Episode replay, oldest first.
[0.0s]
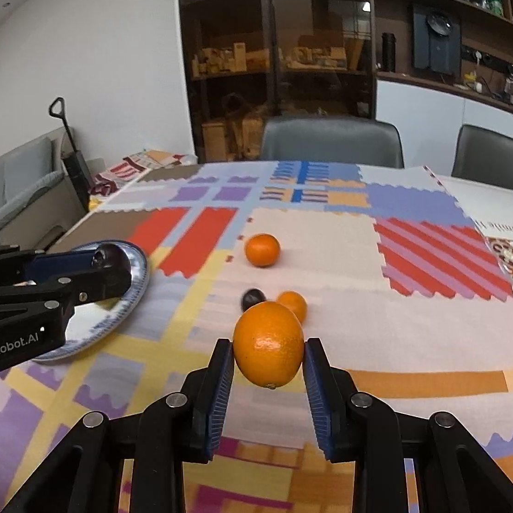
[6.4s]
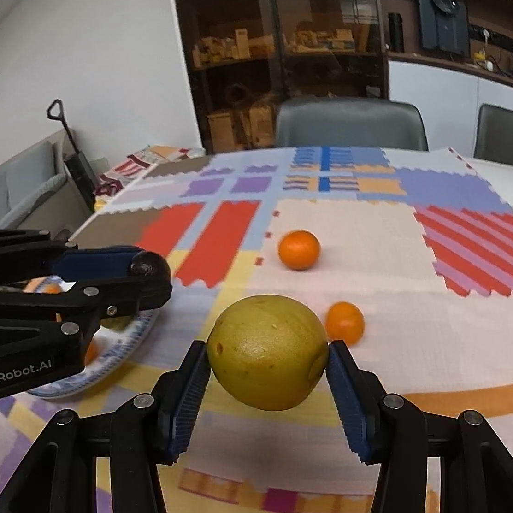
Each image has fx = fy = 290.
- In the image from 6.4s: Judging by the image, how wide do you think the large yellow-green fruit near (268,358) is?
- 0.045 m
